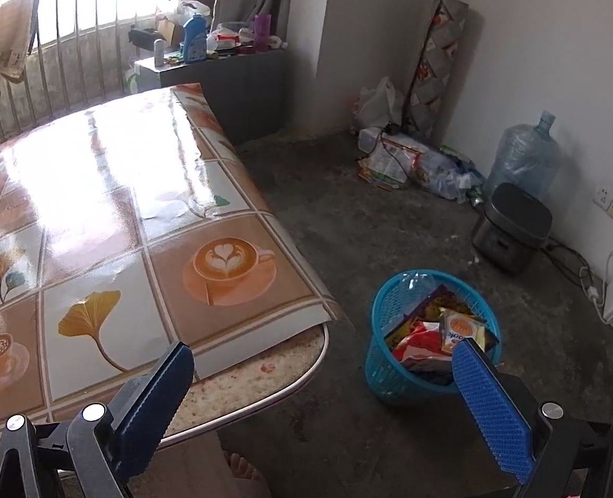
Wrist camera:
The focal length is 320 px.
<question>Between the spot at (201, 202) and the spot at (320, 152), which is further from where the shot was taken?
a: the spot at (201, 202)
b: the spot at (320, 152)</question>
<answer>b</answer>
<question>Please report the distance between the lens and the spot at (458, 68).
a: 1.188 m
b: 2.376 m</question>
<answer>a</answer>
<question>am i right that the spot at (557, 291) is further from camera than the spot at (426, 183)
a: Yes
b: No</question>
<answer>b</answer>
<question>Kindly provide the distance between the spot at (201, 202) and the spot at (458, 68).
a: 1.465 m
b: 2.535 m
c: 7.590 m
d: 4.386 m</question>
<answer>a</answer>
